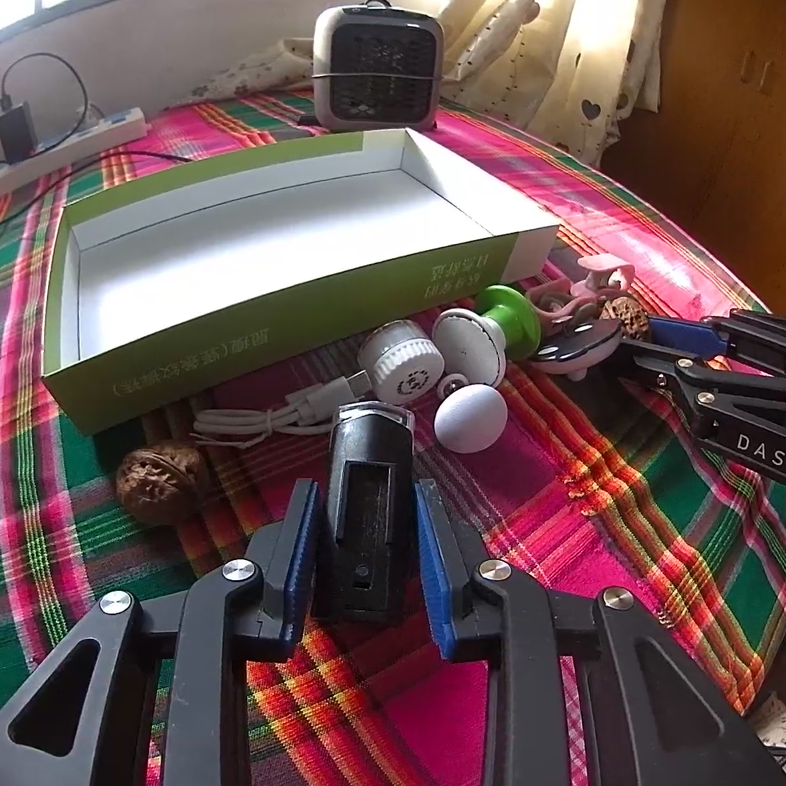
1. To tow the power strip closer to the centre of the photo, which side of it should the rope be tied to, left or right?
Right.
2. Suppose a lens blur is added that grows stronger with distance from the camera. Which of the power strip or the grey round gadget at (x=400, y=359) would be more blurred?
The power strip.
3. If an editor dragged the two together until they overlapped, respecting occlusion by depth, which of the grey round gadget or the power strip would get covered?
The power strip.
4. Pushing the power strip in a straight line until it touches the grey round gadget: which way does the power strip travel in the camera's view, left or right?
Right.
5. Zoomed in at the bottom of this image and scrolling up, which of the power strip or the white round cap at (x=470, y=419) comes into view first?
The white round cap.
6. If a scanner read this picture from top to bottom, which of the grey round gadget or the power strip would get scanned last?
The grey round gadget.
